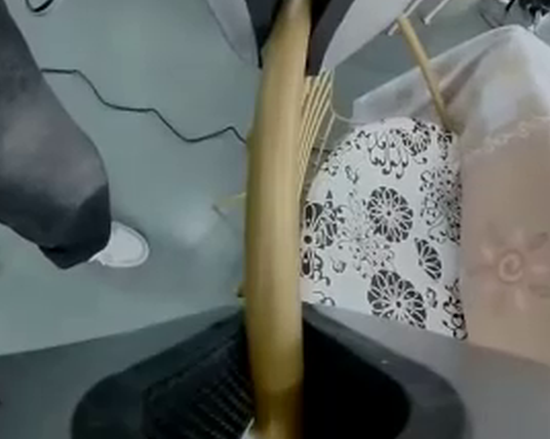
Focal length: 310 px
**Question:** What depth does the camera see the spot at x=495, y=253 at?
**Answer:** The depth is 14.6 inches.

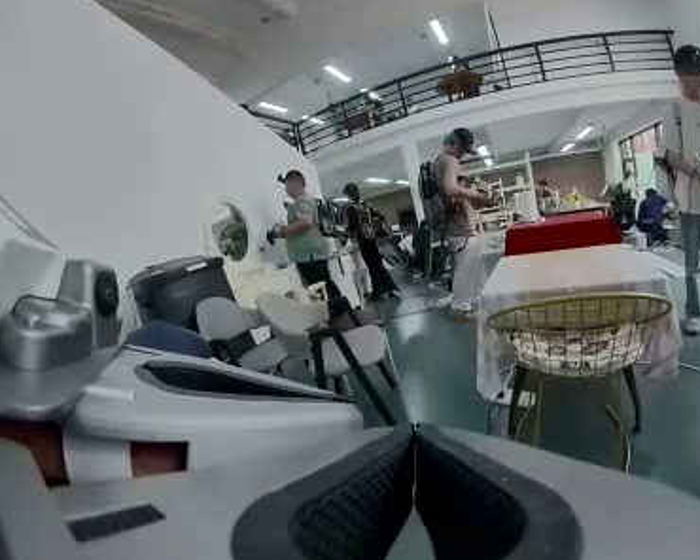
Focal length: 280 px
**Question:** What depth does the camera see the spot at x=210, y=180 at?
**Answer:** The depth is 103.6 inches.

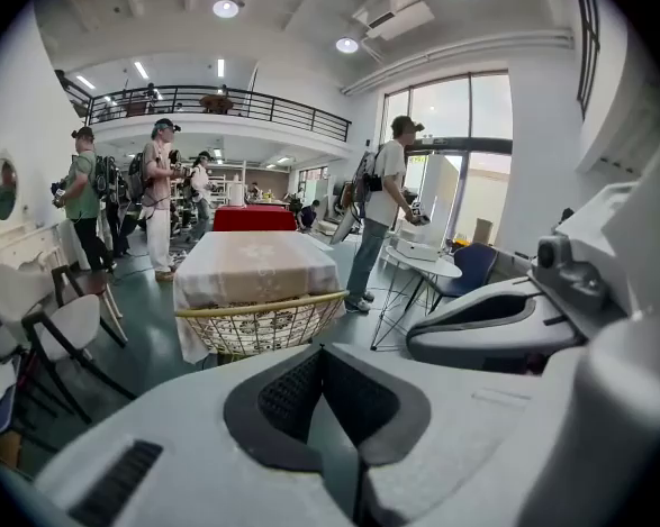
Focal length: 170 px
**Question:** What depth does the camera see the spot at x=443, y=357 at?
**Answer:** The depth is 3.5 inches.

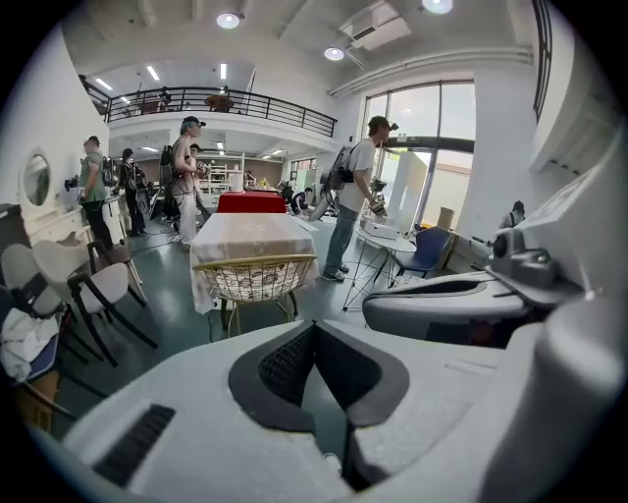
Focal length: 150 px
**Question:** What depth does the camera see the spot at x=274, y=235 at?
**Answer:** The depth is 31.1 inches.

